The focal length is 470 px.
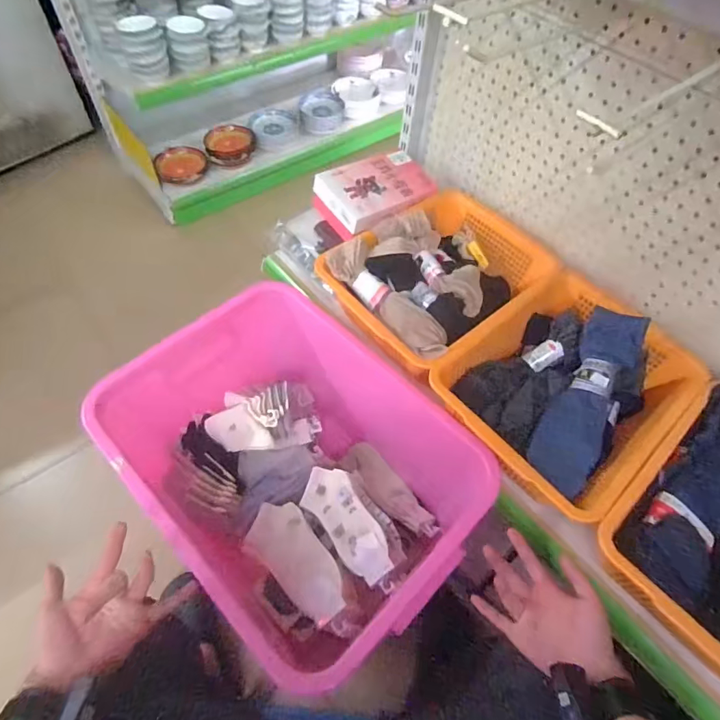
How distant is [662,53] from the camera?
0.615 meters

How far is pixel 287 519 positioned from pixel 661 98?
0.847m

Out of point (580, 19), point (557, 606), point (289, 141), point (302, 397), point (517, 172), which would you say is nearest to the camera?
point (557, 606)

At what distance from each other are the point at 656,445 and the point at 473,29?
73.0cm

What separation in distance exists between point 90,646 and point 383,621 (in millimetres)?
326

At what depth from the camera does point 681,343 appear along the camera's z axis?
0.808 m

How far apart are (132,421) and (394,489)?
0.504 meters

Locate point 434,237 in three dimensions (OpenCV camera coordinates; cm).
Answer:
(13.7, -22.6, 86.4)

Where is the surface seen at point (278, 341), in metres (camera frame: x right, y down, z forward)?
(-0.161, -0.036, 0.922)

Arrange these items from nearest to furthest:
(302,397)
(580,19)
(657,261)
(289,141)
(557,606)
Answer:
(557,606), (580,19), (657,261), (302,397), (289,141)

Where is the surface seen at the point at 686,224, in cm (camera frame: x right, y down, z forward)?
(49.2, -20.4, 70.5)

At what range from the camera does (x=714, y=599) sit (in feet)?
1.975

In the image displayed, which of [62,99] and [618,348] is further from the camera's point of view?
[62,99]

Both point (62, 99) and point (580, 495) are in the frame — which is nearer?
point (580, 495)

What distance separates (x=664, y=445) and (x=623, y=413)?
0.132m

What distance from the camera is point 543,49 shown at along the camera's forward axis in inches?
28.55

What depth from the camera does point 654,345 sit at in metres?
0.797

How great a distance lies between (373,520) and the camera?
80.2 cm

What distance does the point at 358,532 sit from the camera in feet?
2.617

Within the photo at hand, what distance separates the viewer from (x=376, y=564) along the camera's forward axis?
2.470ft

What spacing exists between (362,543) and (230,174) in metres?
1.431

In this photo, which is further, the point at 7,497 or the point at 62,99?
the point at 62,99

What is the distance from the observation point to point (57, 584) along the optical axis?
542 millimetres
